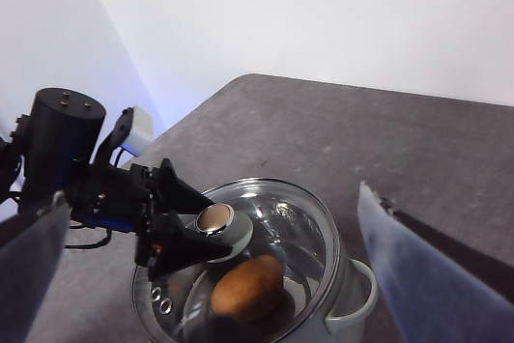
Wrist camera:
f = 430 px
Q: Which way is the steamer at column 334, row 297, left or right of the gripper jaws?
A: Right
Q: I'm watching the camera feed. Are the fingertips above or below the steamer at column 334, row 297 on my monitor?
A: Above
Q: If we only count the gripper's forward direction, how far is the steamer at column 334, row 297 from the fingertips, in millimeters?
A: 199 millimeters
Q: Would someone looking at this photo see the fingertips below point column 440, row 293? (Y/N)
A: N
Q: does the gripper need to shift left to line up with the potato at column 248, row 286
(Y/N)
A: N
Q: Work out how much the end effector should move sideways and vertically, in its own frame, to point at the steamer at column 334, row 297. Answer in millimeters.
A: 109 millimeters to the right and 223 millimeters down
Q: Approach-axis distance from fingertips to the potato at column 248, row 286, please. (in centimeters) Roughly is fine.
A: 27 centimeters
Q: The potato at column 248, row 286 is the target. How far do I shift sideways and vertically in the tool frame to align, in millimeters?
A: 37 millimeters to the right and 274 millimeters down
